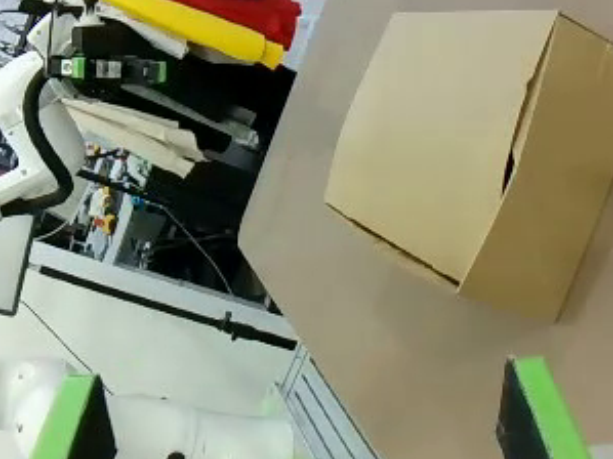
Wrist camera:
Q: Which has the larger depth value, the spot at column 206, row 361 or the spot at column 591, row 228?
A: spot at column 206, row 361
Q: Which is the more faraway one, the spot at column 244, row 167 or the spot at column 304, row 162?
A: spot at column 244, row 167
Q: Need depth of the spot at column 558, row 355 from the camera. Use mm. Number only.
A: 455
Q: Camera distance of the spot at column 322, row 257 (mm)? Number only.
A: 838
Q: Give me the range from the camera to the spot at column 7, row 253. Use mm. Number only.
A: 1193
